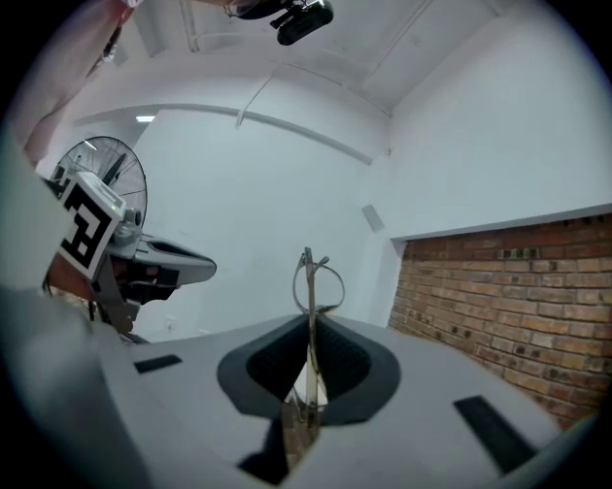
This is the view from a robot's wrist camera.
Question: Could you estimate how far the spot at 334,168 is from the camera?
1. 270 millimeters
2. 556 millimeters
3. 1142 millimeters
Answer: 3

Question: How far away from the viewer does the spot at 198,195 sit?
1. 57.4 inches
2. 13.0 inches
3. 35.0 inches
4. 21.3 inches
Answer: 3

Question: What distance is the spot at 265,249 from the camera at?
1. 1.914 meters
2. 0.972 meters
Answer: 2

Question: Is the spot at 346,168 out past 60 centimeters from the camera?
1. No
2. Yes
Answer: 2

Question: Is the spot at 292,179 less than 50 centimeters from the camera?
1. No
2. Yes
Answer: 1

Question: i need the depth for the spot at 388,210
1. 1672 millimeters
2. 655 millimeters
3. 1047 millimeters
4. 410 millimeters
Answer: 3

